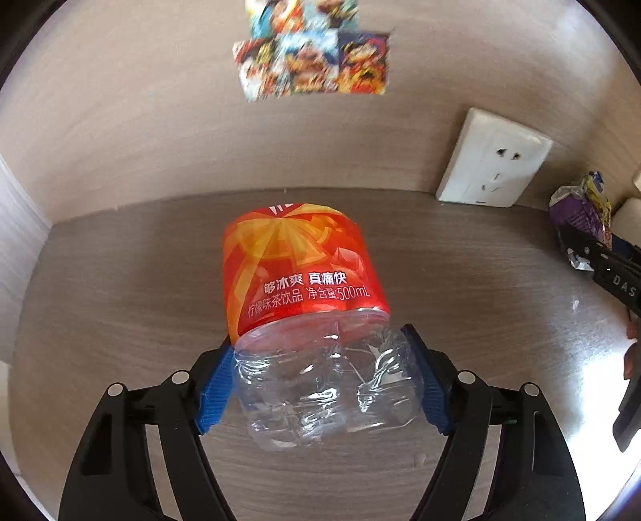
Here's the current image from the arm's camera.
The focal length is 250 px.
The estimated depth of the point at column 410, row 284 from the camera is 147 millimetres.
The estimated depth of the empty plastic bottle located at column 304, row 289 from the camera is 87 millimetres.
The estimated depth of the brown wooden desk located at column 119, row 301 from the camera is 148 millimetres.
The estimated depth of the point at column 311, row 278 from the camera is 89 millimetres.
